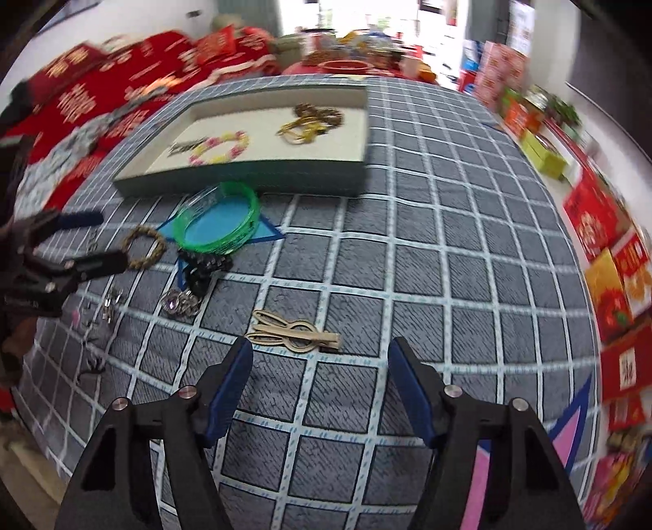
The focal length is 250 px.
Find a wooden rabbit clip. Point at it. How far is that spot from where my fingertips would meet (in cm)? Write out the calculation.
Where the fingertips would meet: pixel (321, 347), depth ≈ 12.9 cm
Wooden rabbit clip: pixel (272, 332), depth ≈ 14.2 cm
Forward = object depth - fingertip depth = 14.2 - 12.9 = 1.3 cm
Right of the fingertips ≈ -2.8 cm
Down from the fingertips ≈ -0.6 cm
Total distance = √(forward² + right² + down²) = √(1.3² + (-2.8)² + (-0.6)²) = 3.1 cm
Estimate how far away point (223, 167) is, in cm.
18.3
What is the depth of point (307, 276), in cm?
16.0
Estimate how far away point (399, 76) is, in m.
0.722
